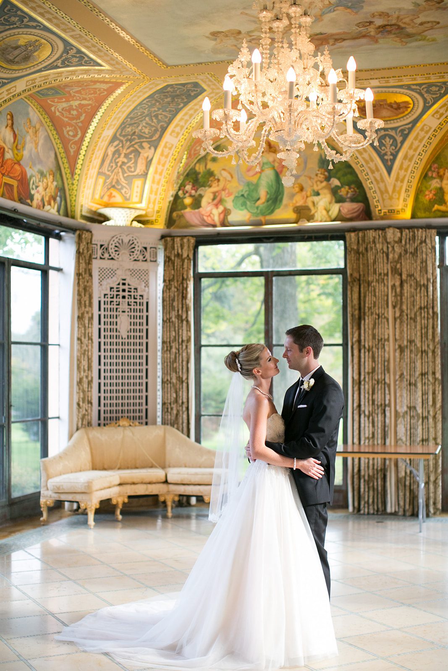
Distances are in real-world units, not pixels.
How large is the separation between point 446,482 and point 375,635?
4868 mm

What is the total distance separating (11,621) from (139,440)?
4.34 metres

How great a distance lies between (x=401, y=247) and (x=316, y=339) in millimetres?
5099

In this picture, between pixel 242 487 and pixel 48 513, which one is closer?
pixel 242 487

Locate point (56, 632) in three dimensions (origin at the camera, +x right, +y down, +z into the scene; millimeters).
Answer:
(-1104, 1958, 4863)

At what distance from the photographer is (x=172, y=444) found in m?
9.41

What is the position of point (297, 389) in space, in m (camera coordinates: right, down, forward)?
(0.48, 0.35, 4.79)

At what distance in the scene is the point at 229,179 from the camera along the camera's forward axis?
392 inches

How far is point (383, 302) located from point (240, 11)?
424cm

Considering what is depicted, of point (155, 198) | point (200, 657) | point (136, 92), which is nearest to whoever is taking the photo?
point (200, 657)

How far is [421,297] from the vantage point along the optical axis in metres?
9.23

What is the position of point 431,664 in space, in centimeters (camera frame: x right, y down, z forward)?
(121, 191, 429)

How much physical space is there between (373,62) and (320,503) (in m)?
4.93

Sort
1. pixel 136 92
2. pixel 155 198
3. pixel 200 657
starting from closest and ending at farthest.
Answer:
1. pixel 200 657
2. pixel 136 92
3. pixel 155 198

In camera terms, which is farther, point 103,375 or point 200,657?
point 103,375

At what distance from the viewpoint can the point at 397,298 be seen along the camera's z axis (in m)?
9.30

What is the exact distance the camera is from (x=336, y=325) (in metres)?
9.82

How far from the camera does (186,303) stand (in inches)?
388

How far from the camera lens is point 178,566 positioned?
21.9 feet

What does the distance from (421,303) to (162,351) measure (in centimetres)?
341

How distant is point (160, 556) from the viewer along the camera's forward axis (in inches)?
277

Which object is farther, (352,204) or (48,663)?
(352,204)

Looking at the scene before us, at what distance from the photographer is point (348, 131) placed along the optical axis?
5402 millimetres
